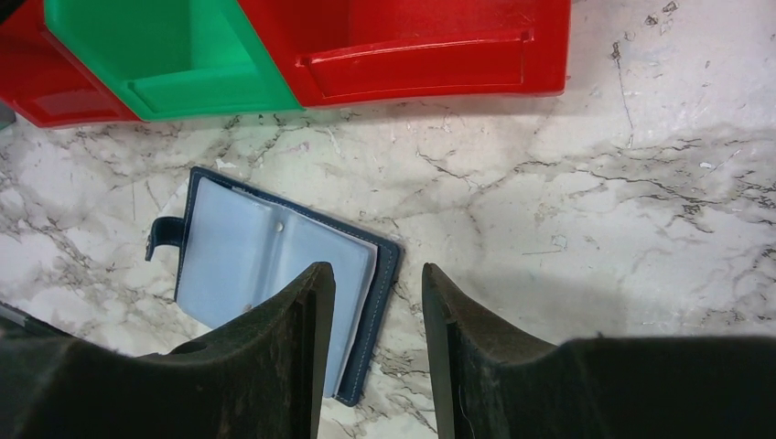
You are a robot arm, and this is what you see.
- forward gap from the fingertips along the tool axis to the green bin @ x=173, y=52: 167 mm.
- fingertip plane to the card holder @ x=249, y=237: 67 mm.
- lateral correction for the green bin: Left.
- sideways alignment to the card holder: Left by 81 mm.
